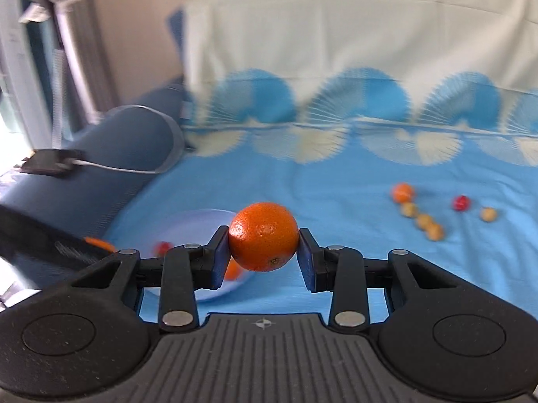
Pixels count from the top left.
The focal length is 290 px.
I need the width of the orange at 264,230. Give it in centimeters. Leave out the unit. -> 3
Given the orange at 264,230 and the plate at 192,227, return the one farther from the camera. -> plate
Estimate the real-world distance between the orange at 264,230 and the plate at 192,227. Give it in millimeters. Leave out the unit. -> 399
